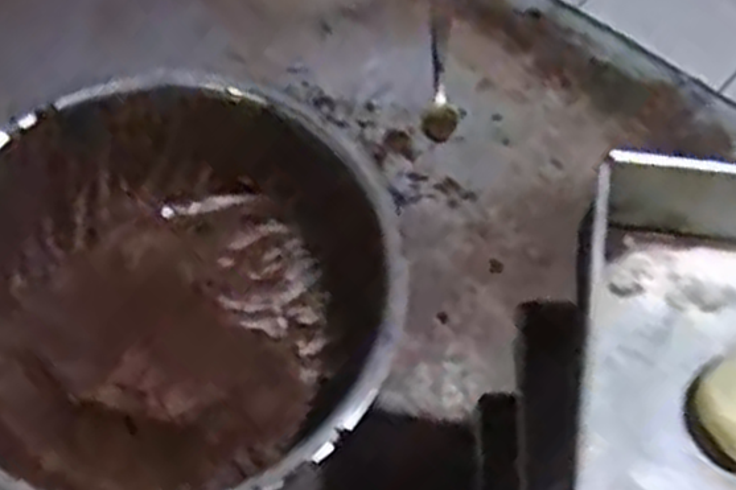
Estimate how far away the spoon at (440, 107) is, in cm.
92.2
